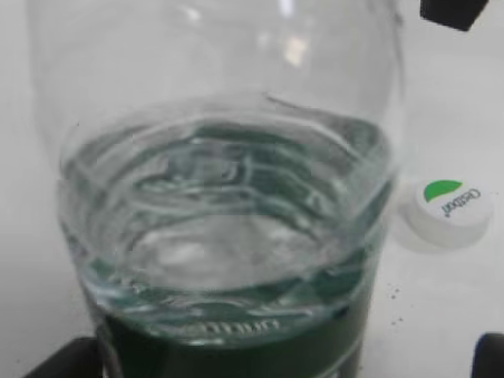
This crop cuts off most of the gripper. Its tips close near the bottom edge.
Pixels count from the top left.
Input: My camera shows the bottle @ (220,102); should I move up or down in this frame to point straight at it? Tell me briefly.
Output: I'd say up.
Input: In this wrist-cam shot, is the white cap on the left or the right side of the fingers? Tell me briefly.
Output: Right, as far as I can tell.
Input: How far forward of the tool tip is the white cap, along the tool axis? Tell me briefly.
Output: 102 mm in the pointing direction.
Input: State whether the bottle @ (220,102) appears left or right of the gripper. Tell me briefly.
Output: Left, that's it.
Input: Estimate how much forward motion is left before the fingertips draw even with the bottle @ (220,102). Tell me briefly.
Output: 203 mm forward.
